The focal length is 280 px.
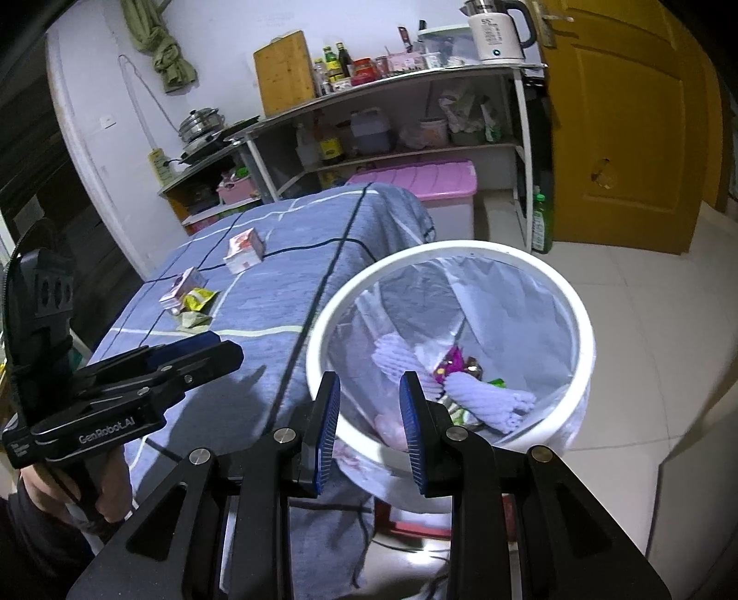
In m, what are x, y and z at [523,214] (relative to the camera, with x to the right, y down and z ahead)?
(0.675, -0.414, 1.047)

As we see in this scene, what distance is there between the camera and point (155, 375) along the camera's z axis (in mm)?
112

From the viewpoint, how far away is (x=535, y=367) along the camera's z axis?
238 millimetres

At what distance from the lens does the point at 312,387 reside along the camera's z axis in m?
0.21

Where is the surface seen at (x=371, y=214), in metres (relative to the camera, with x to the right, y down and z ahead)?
(0.007, -0.149, 0.425)

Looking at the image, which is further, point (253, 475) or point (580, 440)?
point (580, 440)

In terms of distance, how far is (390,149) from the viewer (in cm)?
109.4

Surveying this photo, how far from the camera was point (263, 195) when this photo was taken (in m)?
1.09

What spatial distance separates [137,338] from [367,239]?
433 millimetres

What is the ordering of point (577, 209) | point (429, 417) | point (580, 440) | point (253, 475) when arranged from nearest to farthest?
point (253, 475) → point (429, 417) → point (580, 440) → point (577, 209)

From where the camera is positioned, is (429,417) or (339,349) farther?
(339,349)

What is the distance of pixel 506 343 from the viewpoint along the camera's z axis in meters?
0.30

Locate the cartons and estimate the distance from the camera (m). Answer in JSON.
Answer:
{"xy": [245, 249], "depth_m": 0.385}

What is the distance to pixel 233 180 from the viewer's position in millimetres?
1064

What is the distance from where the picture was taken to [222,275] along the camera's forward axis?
0.42 metres

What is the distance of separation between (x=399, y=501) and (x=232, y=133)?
139.6 cm

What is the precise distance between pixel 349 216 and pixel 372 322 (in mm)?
192

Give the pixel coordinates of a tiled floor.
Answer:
(646, 323)

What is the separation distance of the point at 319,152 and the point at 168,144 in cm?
96.6
